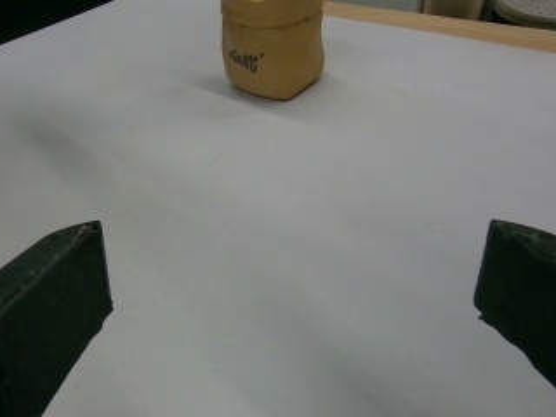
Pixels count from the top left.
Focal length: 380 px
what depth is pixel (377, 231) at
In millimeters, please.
The camera is 198 millimeters from pixel (377, 231).
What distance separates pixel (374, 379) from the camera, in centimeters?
That's 14.7 centimeters.
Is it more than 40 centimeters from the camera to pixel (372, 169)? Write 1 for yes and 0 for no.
0
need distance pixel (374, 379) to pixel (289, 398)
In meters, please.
It's about 0.033 meters.
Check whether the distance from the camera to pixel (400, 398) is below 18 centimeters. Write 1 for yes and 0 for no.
1
